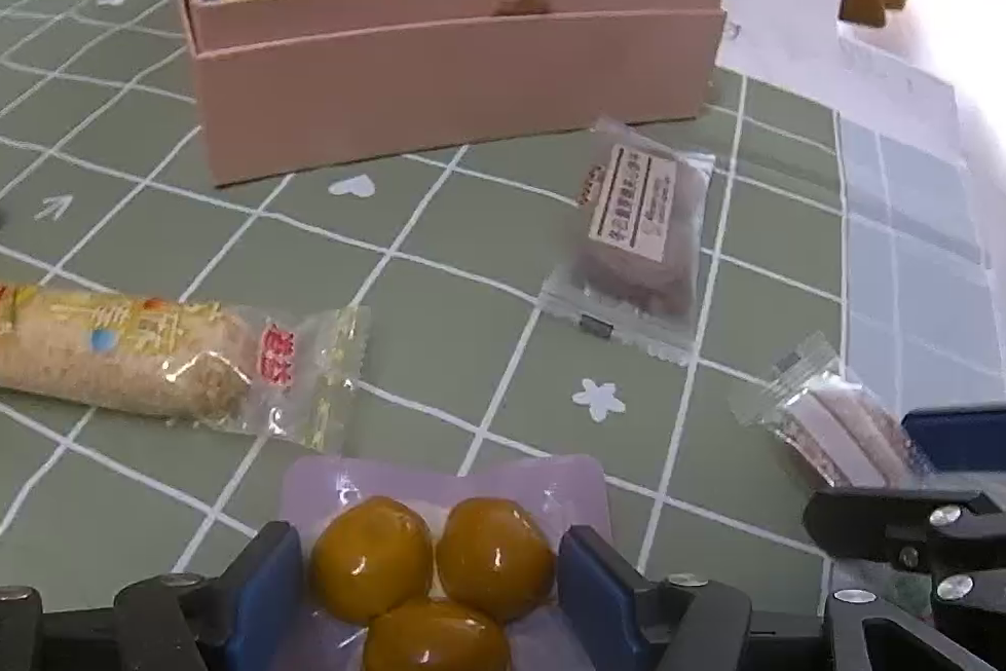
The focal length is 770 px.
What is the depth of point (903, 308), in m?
0.234
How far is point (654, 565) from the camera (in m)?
0.172
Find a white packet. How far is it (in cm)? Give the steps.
Position in the image: (627, 281)
Opposite edges: (573, 219), (700, 259)
Size in the image = √((700 − 573)² + (259 − 219)²) = 133 px
True size ≈ 4.4 cm
Depth = focal length × true size / size in the image = 770 × 4.4 / 133 = 25.5 cm
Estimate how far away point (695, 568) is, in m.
0.171
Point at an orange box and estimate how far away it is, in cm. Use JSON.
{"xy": [319, 76], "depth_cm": 23.1}
